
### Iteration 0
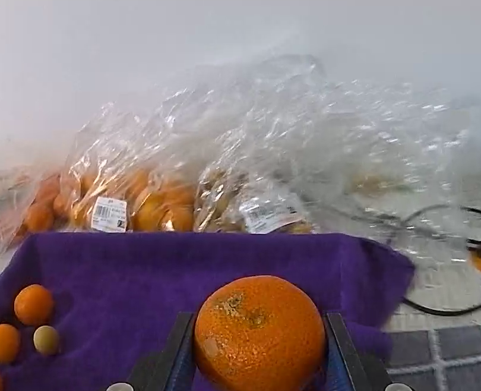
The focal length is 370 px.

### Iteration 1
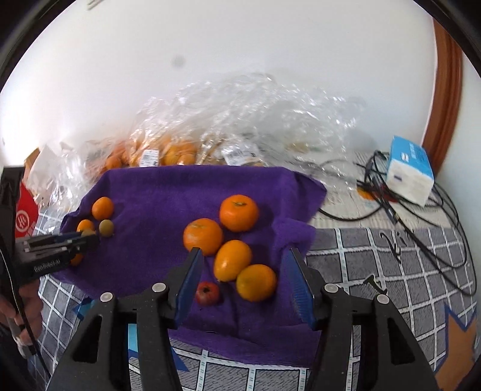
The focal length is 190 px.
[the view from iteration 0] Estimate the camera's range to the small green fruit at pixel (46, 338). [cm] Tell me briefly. It's about 25.4 centimeters away.
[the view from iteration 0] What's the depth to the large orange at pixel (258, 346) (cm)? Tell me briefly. Depth: 9.4 centimeters.
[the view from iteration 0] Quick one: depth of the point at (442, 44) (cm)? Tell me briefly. 32.9 centimeters or so.
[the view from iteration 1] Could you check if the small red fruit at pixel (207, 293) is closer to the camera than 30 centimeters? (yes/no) Yes
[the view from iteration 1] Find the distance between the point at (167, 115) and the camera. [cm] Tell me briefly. 31.2 centimeters from the camera.
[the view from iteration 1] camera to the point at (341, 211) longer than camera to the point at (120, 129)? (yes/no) No
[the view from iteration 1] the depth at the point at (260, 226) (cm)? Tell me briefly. Close to 20.9 centimeters.
